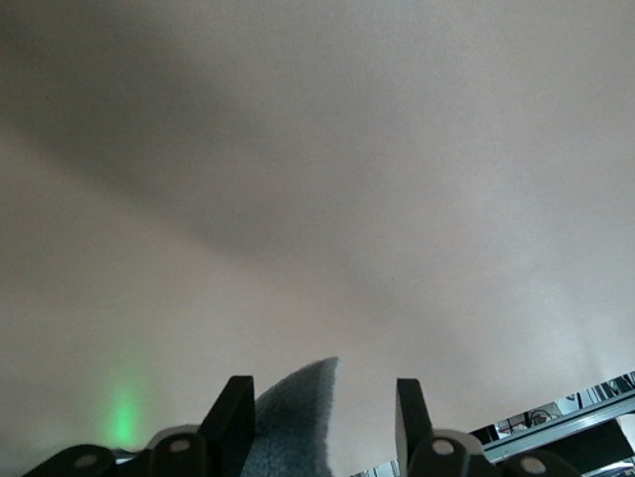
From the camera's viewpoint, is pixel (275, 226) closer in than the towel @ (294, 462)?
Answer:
no
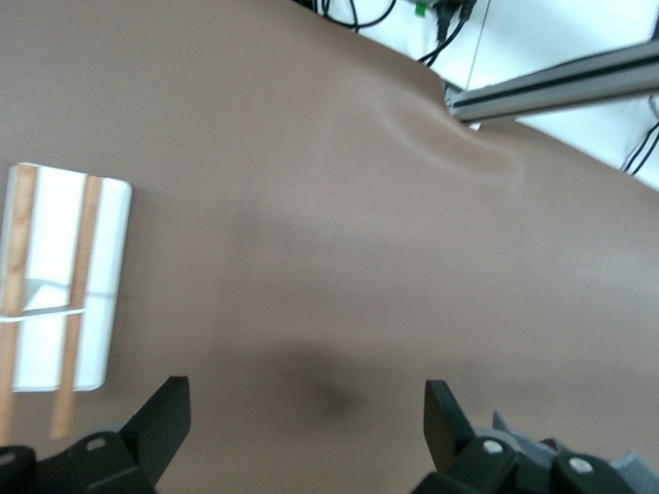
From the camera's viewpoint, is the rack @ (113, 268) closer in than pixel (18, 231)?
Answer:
no
